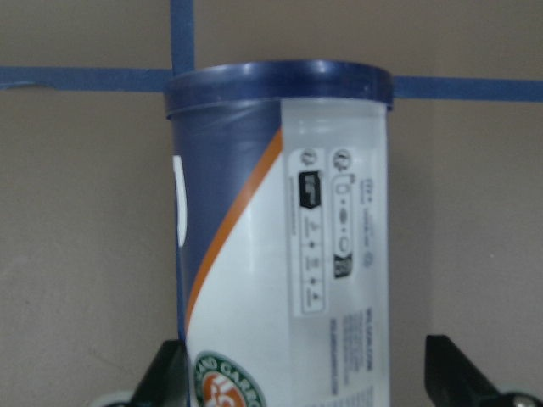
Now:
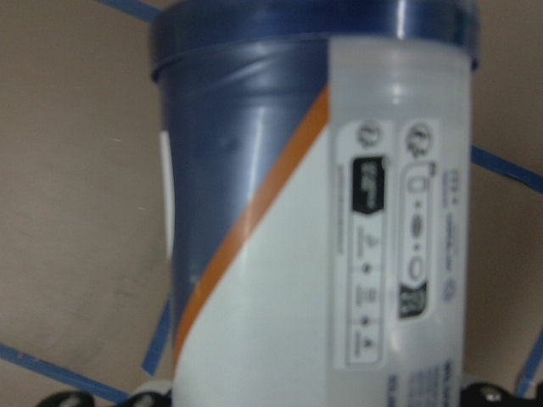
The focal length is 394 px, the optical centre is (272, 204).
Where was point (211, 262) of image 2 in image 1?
moved
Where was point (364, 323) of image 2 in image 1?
moved
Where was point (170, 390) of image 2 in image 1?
on the gripper
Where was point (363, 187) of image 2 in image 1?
moved
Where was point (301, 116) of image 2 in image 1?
moved
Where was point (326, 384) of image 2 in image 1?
moved
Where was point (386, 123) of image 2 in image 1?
moved
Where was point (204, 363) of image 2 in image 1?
moved
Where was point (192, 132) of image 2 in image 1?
moved
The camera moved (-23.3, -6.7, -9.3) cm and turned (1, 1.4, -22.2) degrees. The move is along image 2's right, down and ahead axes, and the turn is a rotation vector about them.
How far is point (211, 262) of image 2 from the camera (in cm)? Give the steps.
In image 1: it moved, so can't triangulate
Depth ≈ 8.3 cm
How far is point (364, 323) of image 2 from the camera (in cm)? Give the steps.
In image 1: it moved, so can't triangulate
Depth ≈ 8.1 cm
